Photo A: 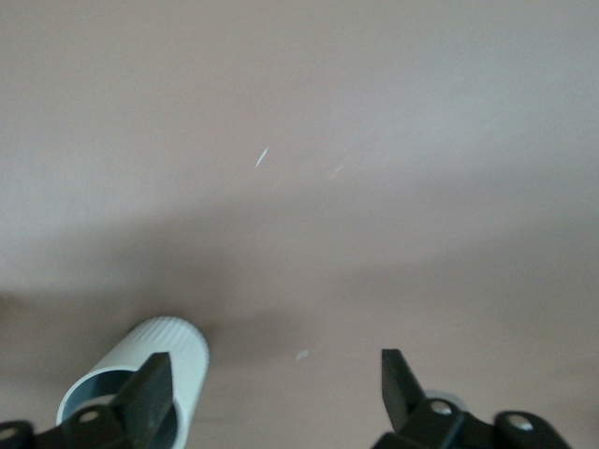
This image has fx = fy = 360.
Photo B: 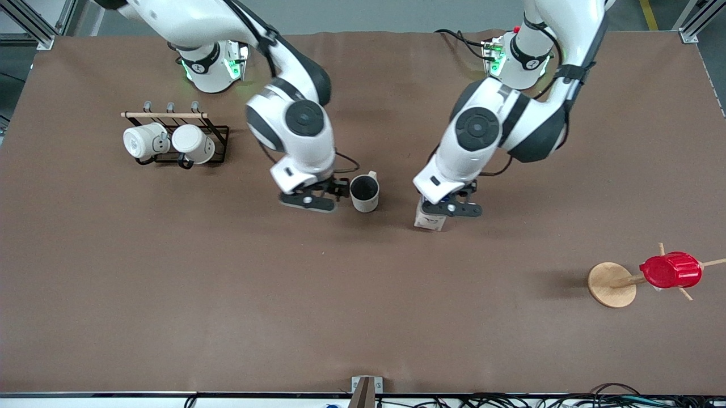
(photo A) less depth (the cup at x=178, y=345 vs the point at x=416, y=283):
cup at x=178, y=345
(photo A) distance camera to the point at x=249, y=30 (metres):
0.299
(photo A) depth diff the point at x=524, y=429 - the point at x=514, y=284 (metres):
-0.243
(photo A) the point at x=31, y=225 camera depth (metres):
0.305
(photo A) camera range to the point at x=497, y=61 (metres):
0.312
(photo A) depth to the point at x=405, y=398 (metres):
0.114
